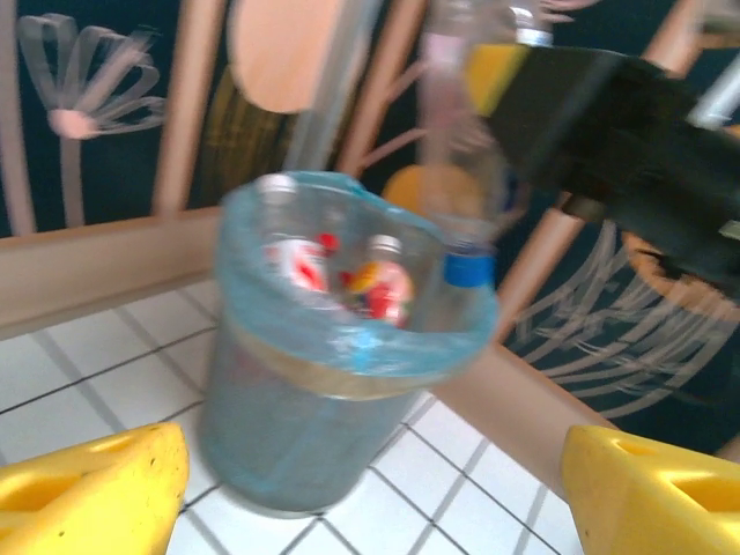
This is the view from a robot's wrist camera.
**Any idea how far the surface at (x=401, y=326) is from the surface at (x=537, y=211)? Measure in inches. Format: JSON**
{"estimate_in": 12.1}

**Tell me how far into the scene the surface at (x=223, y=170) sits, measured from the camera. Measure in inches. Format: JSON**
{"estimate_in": 28.0}

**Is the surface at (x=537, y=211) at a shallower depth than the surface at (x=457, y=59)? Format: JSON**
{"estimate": false}

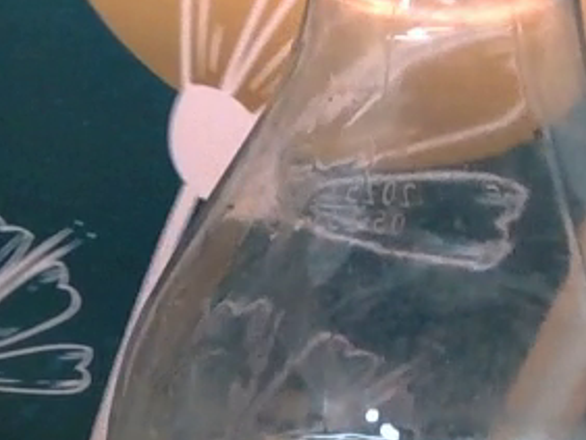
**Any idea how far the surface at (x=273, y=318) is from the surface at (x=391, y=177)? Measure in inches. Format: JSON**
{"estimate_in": 0.6}

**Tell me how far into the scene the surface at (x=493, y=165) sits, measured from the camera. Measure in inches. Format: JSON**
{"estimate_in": 2.7}

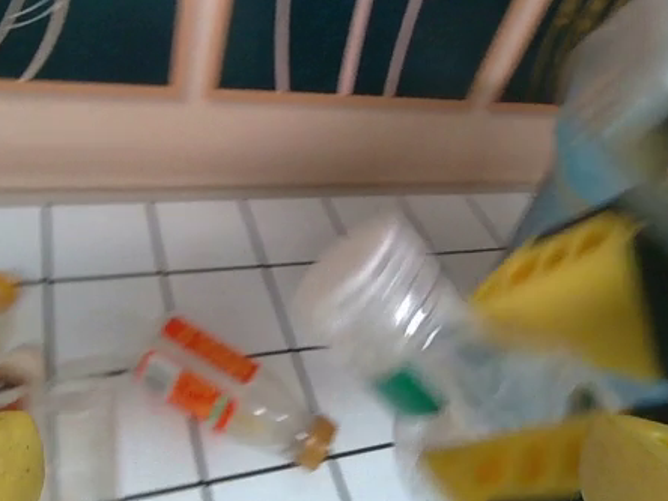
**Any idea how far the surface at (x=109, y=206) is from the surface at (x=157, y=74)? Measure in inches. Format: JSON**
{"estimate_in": 5.6}

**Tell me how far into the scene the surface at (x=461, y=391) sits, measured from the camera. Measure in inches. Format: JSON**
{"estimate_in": 6.7}

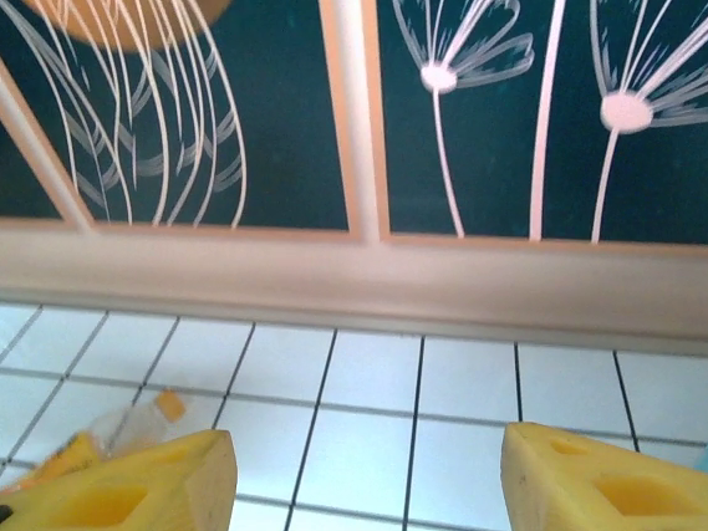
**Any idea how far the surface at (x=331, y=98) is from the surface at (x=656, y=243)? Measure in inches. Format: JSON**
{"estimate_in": 13.1}

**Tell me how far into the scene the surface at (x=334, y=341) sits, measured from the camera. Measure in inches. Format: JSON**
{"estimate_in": 22.0}

